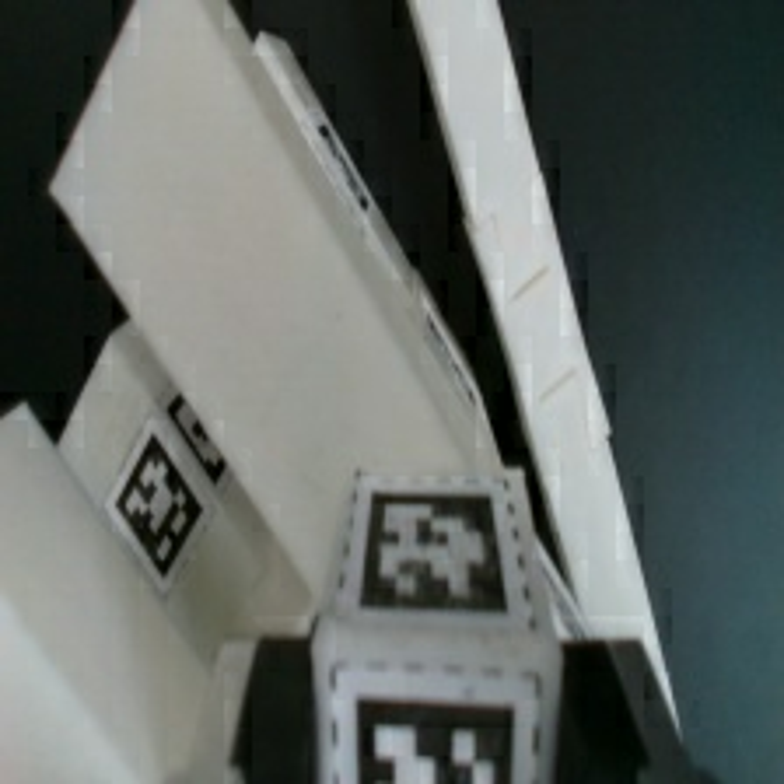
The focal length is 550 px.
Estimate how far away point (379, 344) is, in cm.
9.6
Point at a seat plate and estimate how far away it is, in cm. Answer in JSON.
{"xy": [229, 211], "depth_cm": 9.4}
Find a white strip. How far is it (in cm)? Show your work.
Location: (526, 246)
Opposite edges: (512, 372), (586, 352)
Size in pixels = sqrt((586 - 512)^2 + (372 - 352)^2) = 77 px
Physical size ≈ 2.2 cm
Depth = focal length * physical size / size in pixels = 550 * 2.2 / 77 = 15.7 cm
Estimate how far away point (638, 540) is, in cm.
20.4
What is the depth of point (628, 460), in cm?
20.0
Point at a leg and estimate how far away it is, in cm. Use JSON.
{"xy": [428, 561], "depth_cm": 7.5}
